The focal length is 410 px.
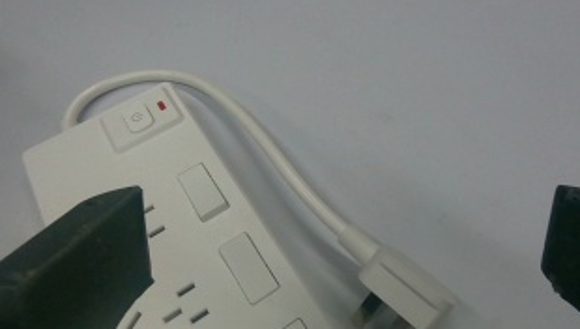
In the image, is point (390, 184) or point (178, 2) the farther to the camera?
point (178, 2)

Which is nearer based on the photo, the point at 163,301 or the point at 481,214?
the point at 163,301

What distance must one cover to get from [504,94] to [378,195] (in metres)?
0.10

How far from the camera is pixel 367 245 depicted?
0.17 meters

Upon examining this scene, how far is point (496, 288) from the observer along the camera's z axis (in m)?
0.18

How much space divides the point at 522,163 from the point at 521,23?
0.11 meters

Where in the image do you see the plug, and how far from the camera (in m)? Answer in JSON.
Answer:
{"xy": [403, 292], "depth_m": 0.152}

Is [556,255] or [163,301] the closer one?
[556,255]

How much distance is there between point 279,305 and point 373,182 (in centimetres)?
8.6

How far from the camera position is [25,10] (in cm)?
31.8

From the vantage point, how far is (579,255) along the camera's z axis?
78mm

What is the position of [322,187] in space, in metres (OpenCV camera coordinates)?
(0.018, 0.013, 0.216)

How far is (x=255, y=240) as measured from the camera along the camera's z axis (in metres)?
0.18

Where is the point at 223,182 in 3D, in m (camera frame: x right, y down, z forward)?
(-0.031, 0.009, 0.194)

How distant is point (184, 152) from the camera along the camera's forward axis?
8.10 inches

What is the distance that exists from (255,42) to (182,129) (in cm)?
9.7

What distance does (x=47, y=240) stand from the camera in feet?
0.23

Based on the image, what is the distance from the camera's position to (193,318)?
0.16 metres
